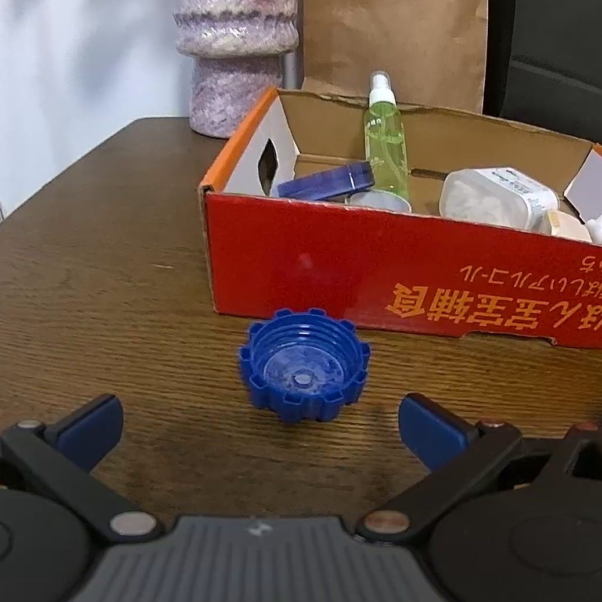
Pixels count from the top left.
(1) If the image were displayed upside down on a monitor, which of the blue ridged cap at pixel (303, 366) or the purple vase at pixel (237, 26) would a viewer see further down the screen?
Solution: The purple vase.
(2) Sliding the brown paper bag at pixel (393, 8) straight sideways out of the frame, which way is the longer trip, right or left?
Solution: Left.
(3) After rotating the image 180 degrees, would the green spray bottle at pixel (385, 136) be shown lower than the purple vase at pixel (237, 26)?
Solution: No.
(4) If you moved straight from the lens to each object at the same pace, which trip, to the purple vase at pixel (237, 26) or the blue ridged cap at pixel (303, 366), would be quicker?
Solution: The blue ridged cap.
